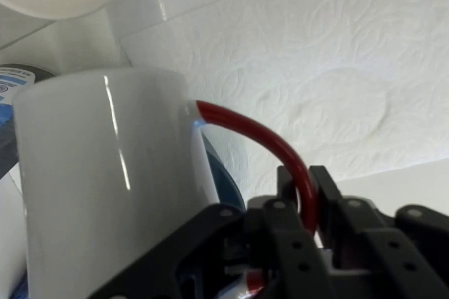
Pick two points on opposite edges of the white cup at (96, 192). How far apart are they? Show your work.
Real span ~ 7.1 cm
Opposite edges: (24, 199), (213, 183)
Span in the image = sqrt((213 - 24)**2 + (199 - 183)**2) = 190 px
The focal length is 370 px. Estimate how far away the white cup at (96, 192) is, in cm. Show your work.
Depth = focal length * real span / span in the image = 370 * 7.1 / 190 = 13.8 cm
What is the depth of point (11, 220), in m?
0.361
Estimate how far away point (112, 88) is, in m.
0.130
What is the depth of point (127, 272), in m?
0.094
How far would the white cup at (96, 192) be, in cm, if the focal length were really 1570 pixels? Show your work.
Depth = focal length * real span / span in the image = 1570 * 7.1 / 190 = 58.7 cm
